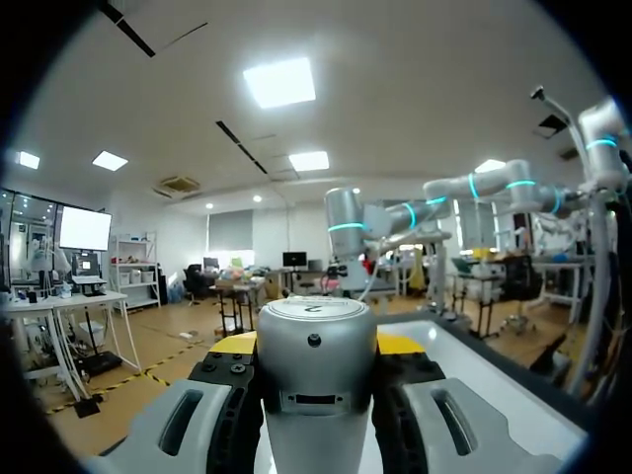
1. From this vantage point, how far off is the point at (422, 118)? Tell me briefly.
That's 2.1 m.
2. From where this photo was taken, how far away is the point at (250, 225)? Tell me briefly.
About 5.1 m from the camera.
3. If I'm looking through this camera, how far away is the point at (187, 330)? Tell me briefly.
That's 2.5 m.
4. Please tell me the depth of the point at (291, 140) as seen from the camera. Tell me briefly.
It's 2.7 m away.
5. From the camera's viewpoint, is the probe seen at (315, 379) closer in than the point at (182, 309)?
Yes.
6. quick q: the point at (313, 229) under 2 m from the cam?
No.
